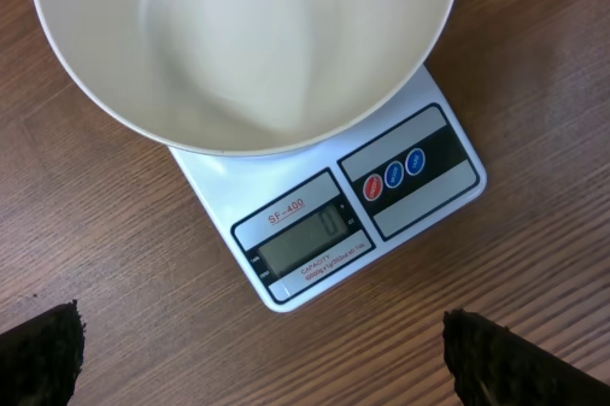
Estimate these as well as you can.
lateral correction for the scale located at (x=314, y=207) ... Right by 2.5 cm.
the scale located at (x=314, y=207) forward distance from tips along the gripper's pointing direction ... 12.9 cm.
required lateral move for the grey display located at (x=322, y=229) ... Right.
the grey display located at (x=322, y=229) distance from lens ... 22.9 cm.
